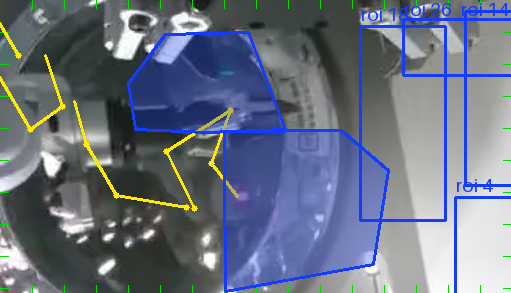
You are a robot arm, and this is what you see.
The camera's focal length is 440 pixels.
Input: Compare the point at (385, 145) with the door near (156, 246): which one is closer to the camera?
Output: The point at (385, 145), it seems.
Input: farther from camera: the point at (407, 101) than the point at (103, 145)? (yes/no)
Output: yes
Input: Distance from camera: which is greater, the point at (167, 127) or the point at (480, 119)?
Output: I think the point at (480, 119).
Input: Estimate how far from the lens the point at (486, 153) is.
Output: Around 121.6 centimetres.
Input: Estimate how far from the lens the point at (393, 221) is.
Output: 54.6 centimetres from the camera.
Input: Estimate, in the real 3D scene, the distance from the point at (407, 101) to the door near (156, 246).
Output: approx 93.8 centimetres
